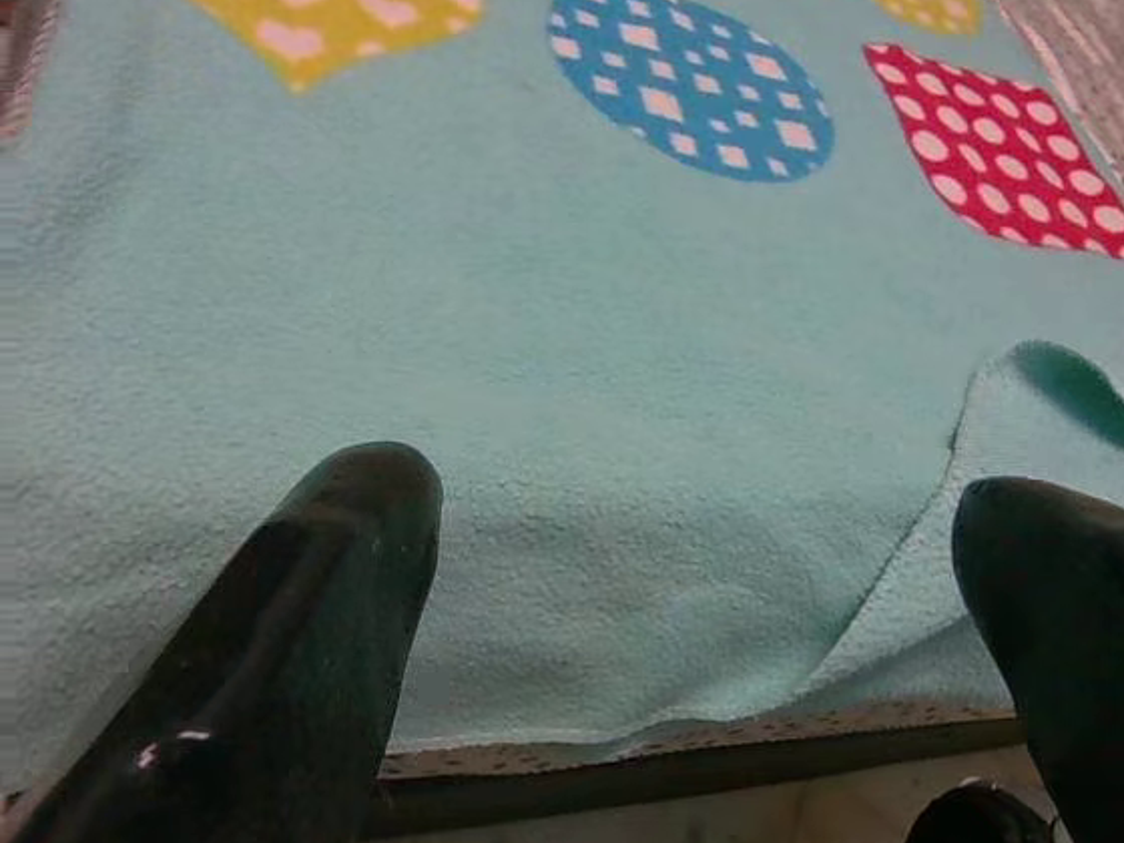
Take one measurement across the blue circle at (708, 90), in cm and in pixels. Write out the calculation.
Actual size ≈ 12.7 cm
Edges: (550, 11), (829, 150)
Size in pixels = sqrt((829 - 550)^2 + (150 - 11)^2) = 312 px
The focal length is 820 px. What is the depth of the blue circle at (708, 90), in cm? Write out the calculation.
Depth = focal length * actual size / size in pixels = 820 * 12.7 / 312 = 33.4 cm
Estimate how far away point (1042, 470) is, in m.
0.268
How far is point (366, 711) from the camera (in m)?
0.078
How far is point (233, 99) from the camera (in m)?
0.234
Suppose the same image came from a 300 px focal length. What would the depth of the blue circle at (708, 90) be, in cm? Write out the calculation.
Depth = focal length * actual size / size in pixels = 300 * 12.7 / 312 = 12.2 cm
